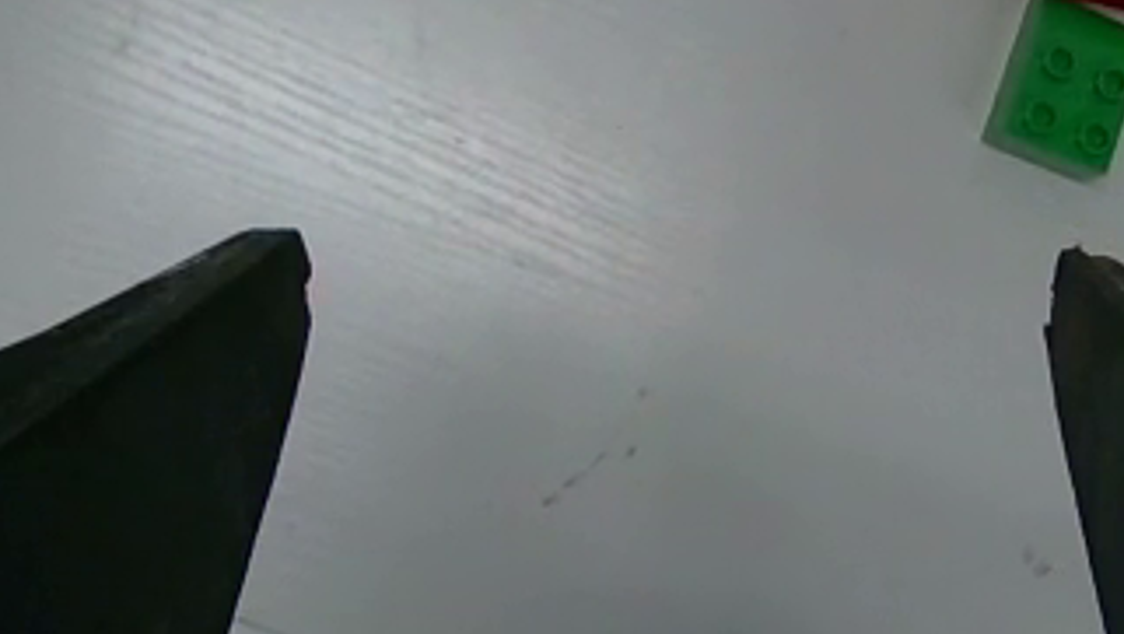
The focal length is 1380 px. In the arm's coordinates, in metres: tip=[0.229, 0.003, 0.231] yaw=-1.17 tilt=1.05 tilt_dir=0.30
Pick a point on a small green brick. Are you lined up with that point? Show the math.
Small green brick: at (1069, 75)
Where the gripper would land if lowered vertically: (571, 317)
Offset right in the picture ≈ 0.132 m
Offset up in the picture ≈ 0.065 m
Picture right, in the arm's axes = (cos(yaw), sin(yaw)) = (cos(-1.17), sin(-1.17)) = (0.390, -0.921)
Picture up, in the arm's axes = (-sin(yaw), cos(yaw)) = (0.921, 0.390)
Move = offset right × picture right + offset up × picture up = 0.132 × (0.390, -0.921) + 0.065 × (0.921, 0.390) = (0.111, -0.096) m
Goal = tip + move = (0.229, 0.003) + (0.111, -0.096) = (0.340, -0.093) m
Distance to move = √(0.111² + (-0.096)²) = 0.147 m
Lined up (within 0.02 m)? 0.147 ≥ 0.02, so no
